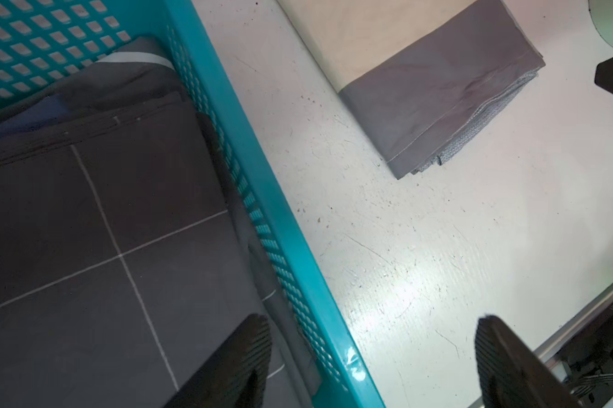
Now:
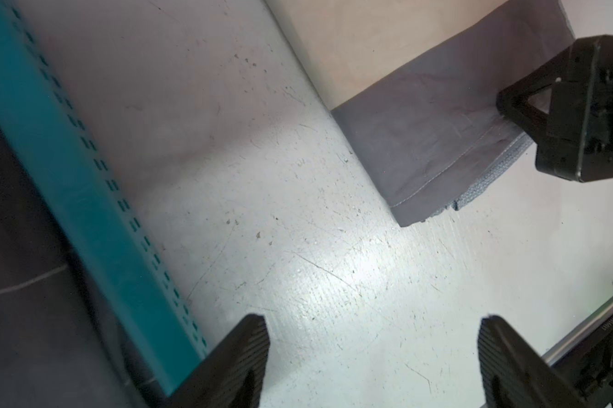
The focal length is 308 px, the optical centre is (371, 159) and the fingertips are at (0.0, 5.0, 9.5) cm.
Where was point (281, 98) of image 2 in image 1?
[321, 112]
